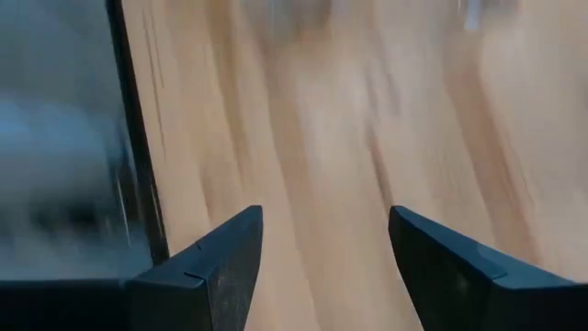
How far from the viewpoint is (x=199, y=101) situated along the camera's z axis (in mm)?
324

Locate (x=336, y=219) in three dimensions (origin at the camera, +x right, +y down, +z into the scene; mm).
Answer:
(36, 51, 288)

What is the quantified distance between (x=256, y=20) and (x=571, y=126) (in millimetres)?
318

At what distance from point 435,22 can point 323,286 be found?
10.95 inches

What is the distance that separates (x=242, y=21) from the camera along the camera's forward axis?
32.4cm

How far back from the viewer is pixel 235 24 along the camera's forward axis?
325mm

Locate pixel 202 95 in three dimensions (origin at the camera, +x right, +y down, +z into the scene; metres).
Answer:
(-0.106, -0.078, 0.324)

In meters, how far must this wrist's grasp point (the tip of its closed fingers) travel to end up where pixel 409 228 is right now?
0.030

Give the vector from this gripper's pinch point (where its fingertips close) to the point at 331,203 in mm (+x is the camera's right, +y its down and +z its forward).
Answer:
(20, 18, 181)

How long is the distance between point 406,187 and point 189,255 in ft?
0.811

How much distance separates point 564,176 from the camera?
0.258 meters

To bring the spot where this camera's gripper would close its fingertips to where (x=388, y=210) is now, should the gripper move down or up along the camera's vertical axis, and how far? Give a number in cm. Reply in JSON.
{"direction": "down", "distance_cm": 2.3}

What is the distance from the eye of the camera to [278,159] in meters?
0.303

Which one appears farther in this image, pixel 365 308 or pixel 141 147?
pixel 141 147

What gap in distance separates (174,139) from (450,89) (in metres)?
0.288

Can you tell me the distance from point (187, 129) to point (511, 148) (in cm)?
32.0

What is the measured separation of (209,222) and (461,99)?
0.907ft

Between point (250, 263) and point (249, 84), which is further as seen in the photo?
point (249, 84)

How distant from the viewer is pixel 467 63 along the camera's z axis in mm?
280

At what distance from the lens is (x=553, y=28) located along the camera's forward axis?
27.0 centimetres

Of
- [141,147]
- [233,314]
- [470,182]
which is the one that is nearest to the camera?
[233,314]

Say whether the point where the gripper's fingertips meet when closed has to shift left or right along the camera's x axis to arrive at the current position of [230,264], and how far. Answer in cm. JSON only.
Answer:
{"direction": "left", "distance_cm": 2.7}

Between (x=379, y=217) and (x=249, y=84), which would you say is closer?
(x=379, y=217)

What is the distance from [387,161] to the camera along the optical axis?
0.285 meters

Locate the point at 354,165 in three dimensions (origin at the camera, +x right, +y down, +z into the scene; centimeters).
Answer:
(5.3, -0.1, 29.0)

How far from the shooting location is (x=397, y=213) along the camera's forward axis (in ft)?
0.332

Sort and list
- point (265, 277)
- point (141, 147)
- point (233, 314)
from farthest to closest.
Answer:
point (141, 147) → point (265, 277) → point (233, 314)
